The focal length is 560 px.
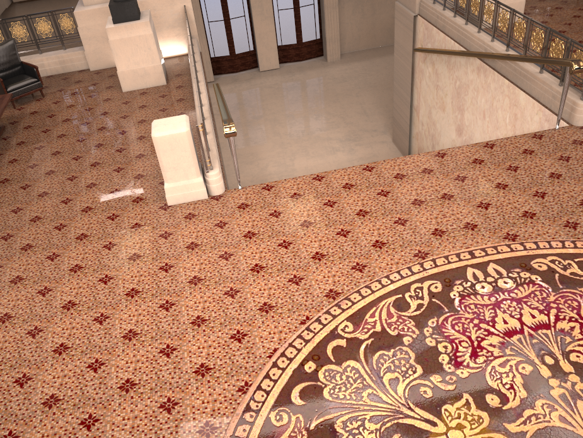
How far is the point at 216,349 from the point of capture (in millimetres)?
4220

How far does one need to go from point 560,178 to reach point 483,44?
11.3ft

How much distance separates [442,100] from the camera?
398 inches

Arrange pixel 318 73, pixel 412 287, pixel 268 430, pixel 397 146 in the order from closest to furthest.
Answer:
1. pixel 268 430
2. pixel 412 287
3. pixel 397 146
4. pixel 318 73

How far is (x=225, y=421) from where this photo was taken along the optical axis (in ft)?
12.0

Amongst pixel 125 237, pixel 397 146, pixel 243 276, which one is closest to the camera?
pixel 243 276

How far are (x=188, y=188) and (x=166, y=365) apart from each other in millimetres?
2361

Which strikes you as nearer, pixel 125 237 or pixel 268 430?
pixel 268 430

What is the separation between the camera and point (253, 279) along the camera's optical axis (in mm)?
4885

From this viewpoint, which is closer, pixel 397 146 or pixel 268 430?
pixel 268 430

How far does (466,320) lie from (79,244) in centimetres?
380

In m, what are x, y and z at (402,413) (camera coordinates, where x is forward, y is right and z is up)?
(3.58, 0.74, -1.29)

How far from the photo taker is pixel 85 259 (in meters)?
5.39

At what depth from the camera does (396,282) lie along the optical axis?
4.67m

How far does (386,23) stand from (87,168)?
13.5 m

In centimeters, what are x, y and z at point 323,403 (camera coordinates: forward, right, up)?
(371, 22, -127)

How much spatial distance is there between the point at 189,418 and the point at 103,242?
2.52 meters

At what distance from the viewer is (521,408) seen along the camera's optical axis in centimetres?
353

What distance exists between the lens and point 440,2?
9876 millimetres

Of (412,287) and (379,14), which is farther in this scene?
(379,14)

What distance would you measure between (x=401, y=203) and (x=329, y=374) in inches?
89.9

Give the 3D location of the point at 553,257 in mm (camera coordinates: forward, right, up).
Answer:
(4730, 2216, -331)

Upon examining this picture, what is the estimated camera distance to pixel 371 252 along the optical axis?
5033mm
